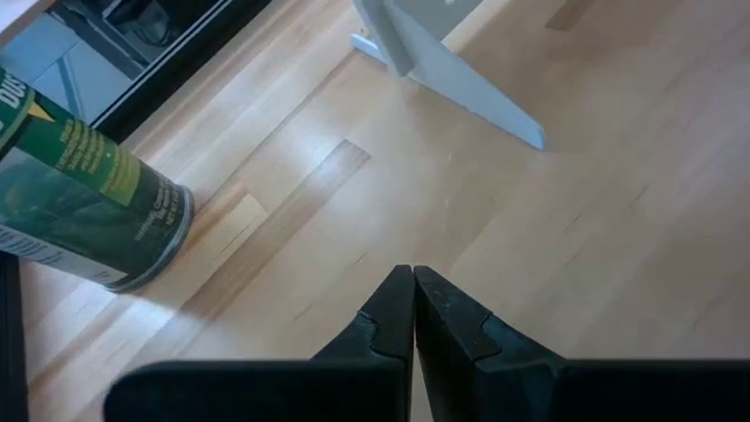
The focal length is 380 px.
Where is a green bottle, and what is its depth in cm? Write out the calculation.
Location: (76, 194)
Opposite edges: (23, 258), (104, 136)
Size in the image = √((104 − 23)² + (258 − 136)²) = 146 px
Actual size ≈ 6.3 cm
Distance = focal length × actual size / size in the image = 380 × 6.3 / 146 = 16.4 cm
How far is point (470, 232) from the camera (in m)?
0.138
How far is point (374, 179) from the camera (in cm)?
16.9
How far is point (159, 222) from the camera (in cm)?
19.2
